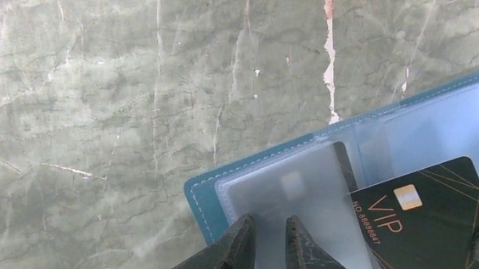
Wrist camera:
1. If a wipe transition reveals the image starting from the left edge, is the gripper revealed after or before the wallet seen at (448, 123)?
before
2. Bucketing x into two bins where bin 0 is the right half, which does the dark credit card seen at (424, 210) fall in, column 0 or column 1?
column 0
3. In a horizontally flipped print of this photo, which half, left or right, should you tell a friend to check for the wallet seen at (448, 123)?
left
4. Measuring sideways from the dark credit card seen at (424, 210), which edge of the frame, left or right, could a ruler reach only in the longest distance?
left
